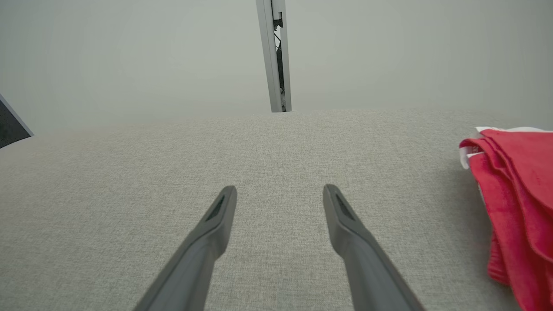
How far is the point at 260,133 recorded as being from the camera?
0.325m

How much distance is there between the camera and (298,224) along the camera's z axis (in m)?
0.182

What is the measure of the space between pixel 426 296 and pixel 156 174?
0.922 ft

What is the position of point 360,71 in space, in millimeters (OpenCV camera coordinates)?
(234, -234, 616)

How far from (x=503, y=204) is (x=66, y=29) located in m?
0.963

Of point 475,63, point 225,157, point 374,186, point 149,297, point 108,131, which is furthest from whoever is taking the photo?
point 475,63

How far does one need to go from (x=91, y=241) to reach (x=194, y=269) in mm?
192

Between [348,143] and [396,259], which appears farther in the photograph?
[348,143]

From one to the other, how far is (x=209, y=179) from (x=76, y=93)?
79.0cm

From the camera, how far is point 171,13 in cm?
57.7

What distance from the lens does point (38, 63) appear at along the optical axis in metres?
0.662

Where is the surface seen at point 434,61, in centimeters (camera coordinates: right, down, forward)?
(41.9, -25.0, 57.8)

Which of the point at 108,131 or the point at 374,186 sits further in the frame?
the point at 108,131

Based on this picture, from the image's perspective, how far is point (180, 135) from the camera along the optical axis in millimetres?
344

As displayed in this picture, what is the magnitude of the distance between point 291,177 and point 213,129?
0.604 feet

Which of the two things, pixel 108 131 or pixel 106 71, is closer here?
pixel 108 131

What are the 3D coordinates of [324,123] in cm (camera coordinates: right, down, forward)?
(7.5, -5.0, 34.1)

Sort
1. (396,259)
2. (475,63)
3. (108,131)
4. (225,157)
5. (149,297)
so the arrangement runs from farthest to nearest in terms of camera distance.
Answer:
(475,63) → (108,131) → (225,157) → (396,259) → (149,297)

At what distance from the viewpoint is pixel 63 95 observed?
0.719 m

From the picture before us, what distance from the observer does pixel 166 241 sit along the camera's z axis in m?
0.178

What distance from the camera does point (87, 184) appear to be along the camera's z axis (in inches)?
10.21

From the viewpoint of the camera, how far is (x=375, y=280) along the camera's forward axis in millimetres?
60

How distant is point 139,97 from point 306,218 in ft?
2.432
